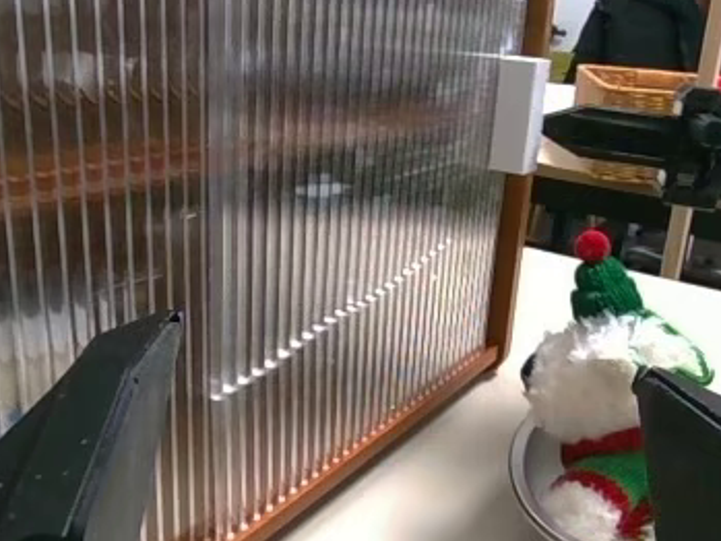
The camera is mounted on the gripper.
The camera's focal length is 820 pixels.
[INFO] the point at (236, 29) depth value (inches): 10
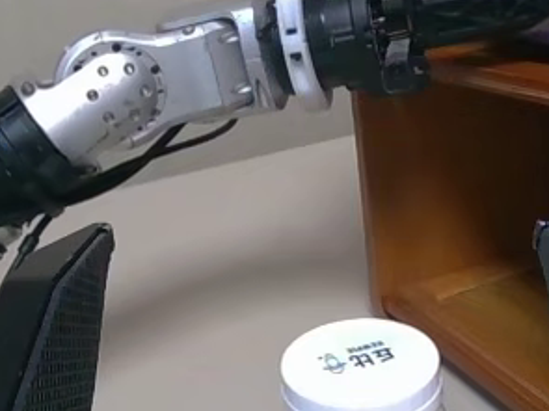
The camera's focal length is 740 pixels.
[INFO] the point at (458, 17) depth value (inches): 12
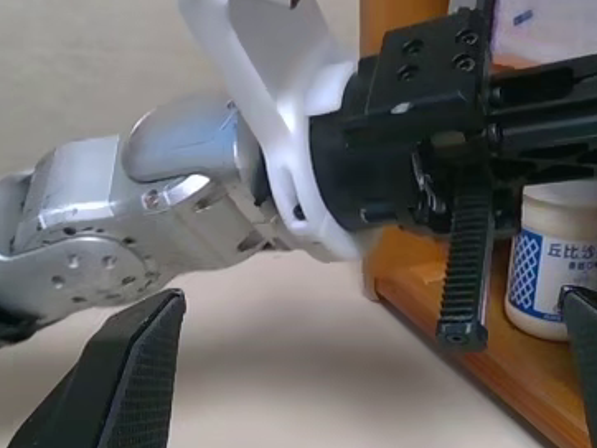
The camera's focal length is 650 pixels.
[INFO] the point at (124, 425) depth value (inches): 3
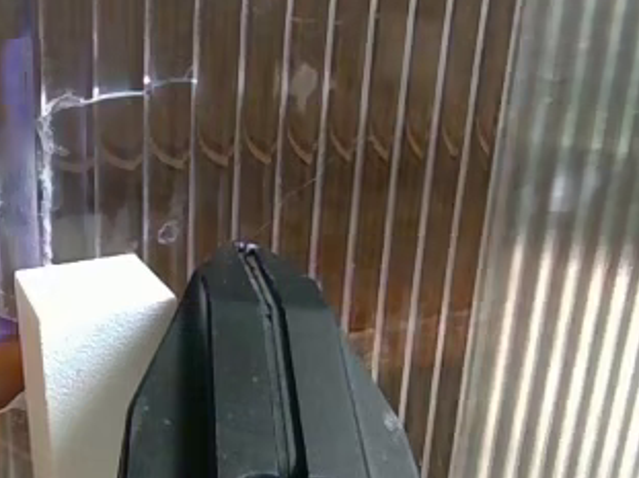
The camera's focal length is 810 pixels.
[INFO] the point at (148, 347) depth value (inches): 3
